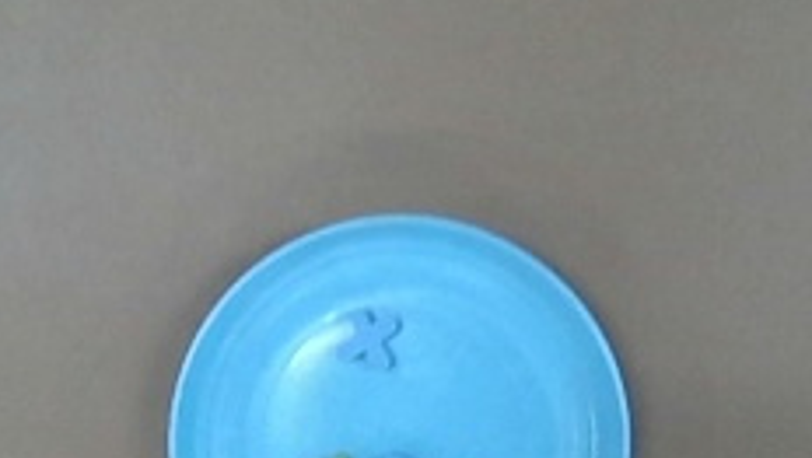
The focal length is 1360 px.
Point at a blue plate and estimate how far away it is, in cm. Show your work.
Pixel: (488, 302)
Opposite edges: (169, 444), (631, 444)
Size in pixels = 631 - 169 = 462 px
Real size ≈ 20.1 cm
Depth = focal length · real size / size in pixels = 1360 · 20.1 / 462 = 59.2 cm
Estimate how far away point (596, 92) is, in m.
0.596
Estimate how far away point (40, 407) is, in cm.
61.2
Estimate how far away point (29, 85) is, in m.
0.596
